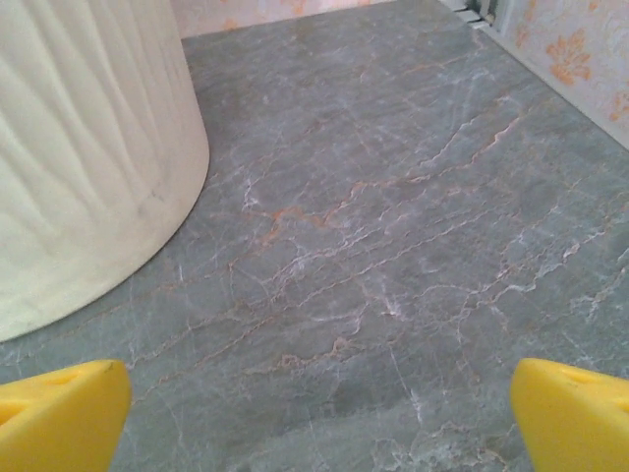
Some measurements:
How much further along its pointing direction must the tool tip go to reach the level of the beige bin seen at (105, 156)?
A) 14.8 cm
B) 49.1 cm
C) 26.9 cm
D) 8.1 cm
D)
side-to-side offset of the beige bin seen at (105, 156) from fingertips
A) 8.5 cm left
B) 8.5 cm right
A)
